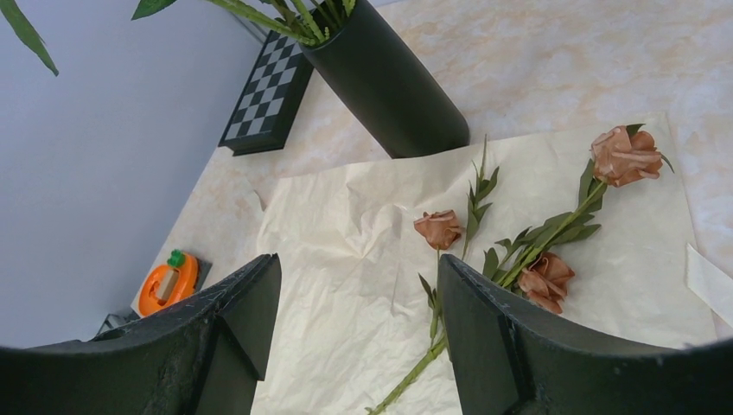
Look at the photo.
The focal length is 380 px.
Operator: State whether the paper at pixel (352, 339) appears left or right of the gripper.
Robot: left
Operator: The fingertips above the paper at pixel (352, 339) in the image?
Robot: yes
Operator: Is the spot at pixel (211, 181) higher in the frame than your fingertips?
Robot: yes
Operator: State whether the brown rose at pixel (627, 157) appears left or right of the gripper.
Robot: right
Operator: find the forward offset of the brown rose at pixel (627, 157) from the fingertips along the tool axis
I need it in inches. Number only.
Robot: 4.7
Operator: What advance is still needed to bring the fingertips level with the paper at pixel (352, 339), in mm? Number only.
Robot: 80
